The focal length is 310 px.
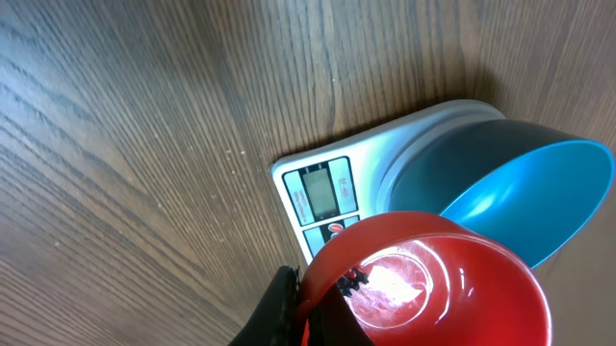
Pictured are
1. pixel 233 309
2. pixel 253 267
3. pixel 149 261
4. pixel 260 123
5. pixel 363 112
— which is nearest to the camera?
pixel 260 123

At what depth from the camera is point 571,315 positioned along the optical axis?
1.953ft

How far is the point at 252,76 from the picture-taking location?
210 millimetres

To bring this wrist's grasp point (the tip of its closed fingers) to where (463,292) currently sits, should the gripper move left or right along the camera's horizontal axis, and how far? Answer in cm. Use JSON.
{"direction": "right", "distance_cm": 5.7}

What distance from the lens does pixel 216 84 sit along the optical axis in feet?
0.676

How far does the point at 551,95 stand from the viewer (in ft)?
1.000

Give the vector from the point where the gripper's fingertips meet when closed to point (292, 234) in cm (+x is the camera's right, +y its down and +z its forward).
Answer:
(-1.6, 2.8, 22.1)

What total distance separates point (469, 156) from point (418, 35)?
97 millimetres

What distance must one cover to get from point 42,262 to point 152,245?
82 millimetres

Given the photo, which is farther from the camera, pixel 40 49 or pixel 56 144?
pixel 56 144

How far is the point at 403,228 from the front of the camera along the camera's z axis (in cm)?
8.8

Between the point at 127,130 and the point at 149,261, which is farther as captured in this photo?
the point at 149,261

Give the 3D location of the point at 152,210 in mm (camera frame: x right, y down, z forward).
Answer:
(-126, 29, 250)

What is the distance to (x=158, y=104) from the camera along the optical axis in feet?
0.666

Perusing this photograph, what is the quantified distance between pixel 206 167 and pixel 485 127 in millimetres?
205

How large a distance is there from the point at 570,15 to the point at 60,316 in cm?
52.3

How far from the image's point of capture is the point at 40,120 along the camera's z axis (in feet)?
0.617

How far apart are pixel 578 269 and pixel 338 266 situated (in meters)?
0.656

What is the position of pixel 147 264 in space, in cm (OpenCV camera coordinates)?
(-14.8, 8.3, 28.4)

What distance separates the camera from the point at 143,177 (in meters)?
0.231

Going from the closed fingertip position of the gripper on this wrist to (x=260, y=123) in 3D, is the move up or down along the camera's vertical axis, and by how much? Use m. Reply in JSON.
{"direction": "up", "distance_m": 0.071}

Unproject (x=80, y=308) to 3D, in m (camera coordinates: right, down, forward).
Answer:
(-0.216, 0.128, 0.292)

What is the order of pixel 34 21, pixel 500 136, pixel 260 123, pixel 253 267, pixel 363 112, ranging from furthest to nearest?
pixel 253 267, pixel 363 112, pixel 260 123, pixel 500 136, pixel 34 21

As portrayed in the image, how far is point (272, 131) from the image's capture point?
0.785ft

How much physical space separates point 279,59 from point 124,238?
0.194 meters

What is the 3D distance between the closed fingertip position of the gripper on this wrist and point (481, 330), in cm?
6.9

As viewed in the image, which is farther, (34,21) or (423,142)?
(423,142)
